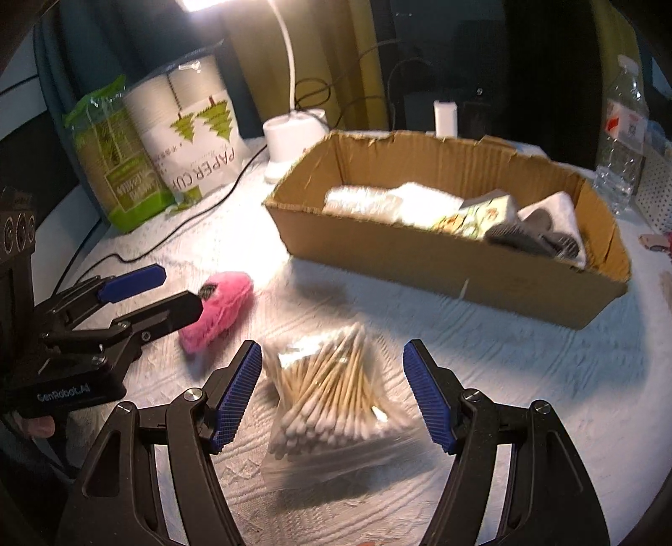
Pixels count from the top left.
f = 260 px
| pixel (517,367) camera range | 4.9 inches |
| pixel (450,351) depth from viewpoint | 5.8 inches |
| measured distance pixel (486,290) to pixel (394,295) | 2.6 inches |
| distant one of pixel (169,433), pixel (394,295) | Pixel (394,295) |
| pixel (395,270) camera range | 6.8 inches |
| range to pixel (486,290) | 5.7 inches |
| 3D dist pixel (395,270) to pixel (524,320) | 4.1 inches |
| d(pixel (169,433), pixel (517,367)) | 7.1 inches |
